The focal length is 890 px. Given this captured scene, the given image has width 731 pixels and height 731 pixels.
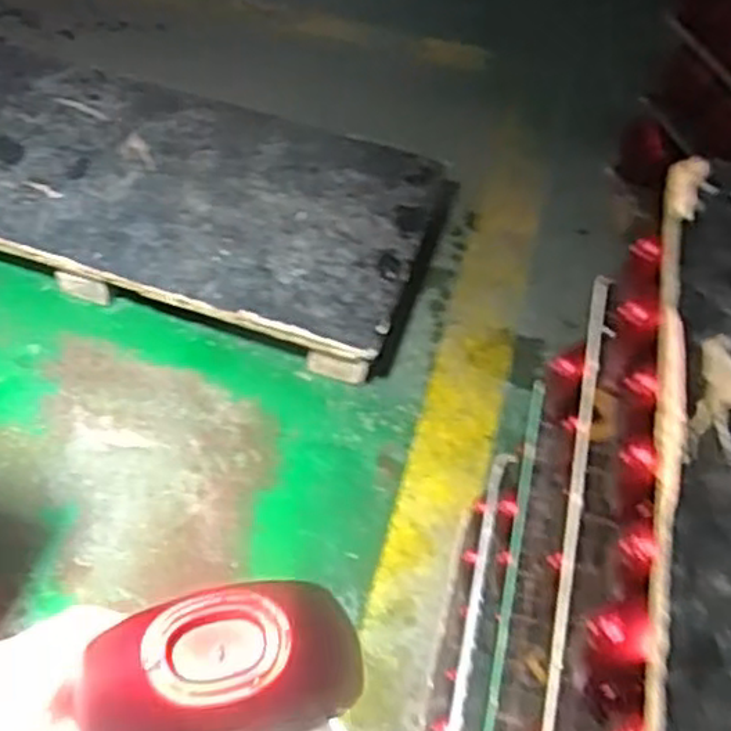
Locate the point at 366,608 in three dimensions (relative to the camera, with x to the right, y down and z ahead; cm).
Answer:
(-0.1, 38.8, 142.1)

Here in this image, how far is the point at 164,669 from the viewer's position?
37.3cm

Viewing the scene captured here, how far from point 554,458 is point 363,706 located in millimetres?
514

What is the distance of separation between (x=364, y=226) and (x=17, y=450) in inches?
31.70

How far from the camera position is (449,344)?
1772 mm

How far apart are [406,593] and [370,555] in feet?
0.286

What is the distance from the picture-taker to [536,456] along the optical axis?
107.4cm

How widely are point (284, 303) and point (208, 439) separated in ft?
0.925

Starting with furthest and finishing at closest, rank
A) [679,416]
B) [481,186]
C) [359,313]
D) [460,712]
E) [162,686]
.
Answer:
1. [481,186]
2. [359,313]
3. [460,712]
4. [679,416]
5. [162,686]

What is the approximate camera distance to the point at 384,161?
1908 mm

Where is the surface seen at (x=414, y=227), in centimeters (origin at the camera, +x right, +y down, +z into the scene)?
(9.1, -27.1, 180.5)

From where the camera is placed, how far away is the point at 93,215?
171.8 centimetres

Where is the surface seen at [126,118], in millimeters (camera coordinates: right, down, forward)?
(-514, -531, 1889)

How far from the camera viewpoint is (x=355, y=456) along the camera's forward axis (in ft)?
5.173

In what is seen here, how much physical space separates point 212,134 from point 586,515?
4.426ft

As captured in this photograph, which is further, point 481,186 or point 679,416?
point 481,186

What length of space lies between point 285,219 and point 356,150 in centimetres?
25.9

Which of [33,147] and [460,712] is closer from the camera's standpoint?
[460,712]

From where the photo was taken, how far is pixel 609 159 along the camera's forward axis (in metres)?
2.029

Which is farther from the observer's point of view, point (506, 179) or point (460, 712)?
point (506, 179)

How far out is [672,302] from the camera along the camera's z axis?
75.5 centimetres

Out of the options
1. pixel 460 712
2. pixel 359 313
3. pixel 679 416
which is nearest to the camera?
pixel 679 416

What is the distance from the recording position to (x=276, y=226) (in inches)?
69.49
